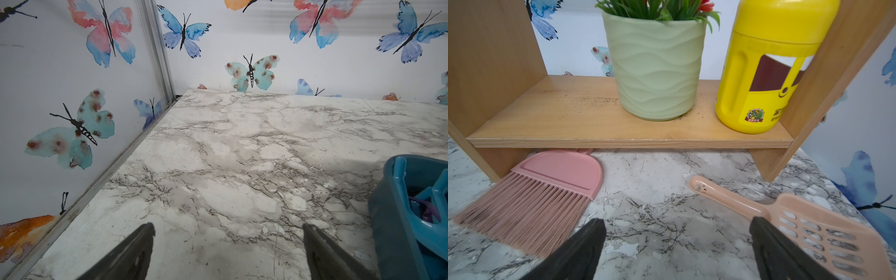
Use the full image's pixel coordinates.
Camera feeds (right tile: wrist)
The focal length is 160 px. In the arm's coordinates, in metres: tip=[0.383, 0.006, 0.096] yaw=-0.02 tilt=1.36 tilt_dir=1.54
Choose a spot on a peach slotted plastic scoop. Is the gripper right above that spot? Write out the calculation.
Peach slotted plastic scoop: pixel (727, 194)
Spot straight below the gripper: (668, 270)
Offset right in the image ~ 0.068 m
Offset up in the image ~ 0.067 m
Image right, in the arm's axes = (cos(yaw), sin(yaw)) = (cos(-0.02), sin(-0.02)) = (1.000, -0.020)
Image up, in the arm's axes = (-sin(yaw), cos(yaw)) = (0.020, 1.000)
Move = offset right * image right + offset up * image up = 0.068 * (1.000, -0.020) + 0.067 * (0.020, 1.000) = (0.069, 0.066) m
Target = tip + move = (0.383, 0.006) + (0.069, 0.066) = (0.452, 0.072) m
Length of the move = sqrt(0.069**2 + 0.066**2) = 0.095 m
Lined up (within 0.02 m)? 0.095 >= 0.02, so no
